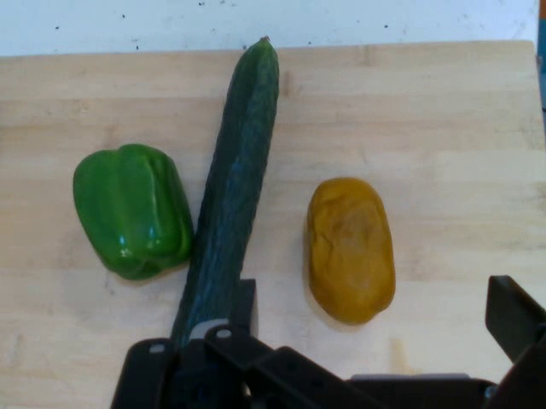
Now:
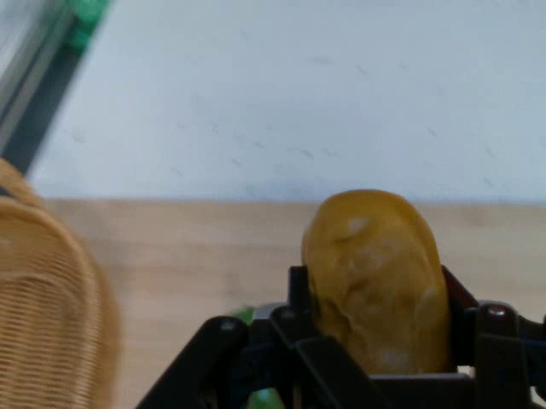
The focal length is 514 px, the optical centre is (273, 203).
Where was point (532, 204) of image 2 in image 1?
[426, 49]
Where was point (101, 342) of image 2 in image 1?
out of view
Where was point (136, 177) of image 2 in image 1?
[13, 37]
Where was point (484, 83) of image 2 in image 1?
out of view
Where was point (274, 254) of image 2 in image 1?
[159, 110]
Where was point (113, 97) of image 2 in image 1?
out of view
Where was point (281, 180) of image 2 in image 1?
[171, 34]
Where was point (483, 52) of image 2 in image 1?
out of view
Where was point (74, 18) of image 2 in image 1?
out of view
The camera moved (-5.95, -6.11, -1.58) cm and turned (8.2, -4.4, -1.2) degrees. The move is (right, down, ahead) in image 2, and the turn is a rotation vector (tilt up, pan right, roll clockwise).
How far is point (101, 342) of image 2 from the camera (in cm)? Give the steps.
In image 1: out of view, so can't triangulate
Estimated depth ≈ 40.9 cm
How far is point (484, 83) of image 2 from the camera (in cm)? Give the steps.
In image 1: out of view, so can't triangulate
Estimated depth ≈ 50.3 cm
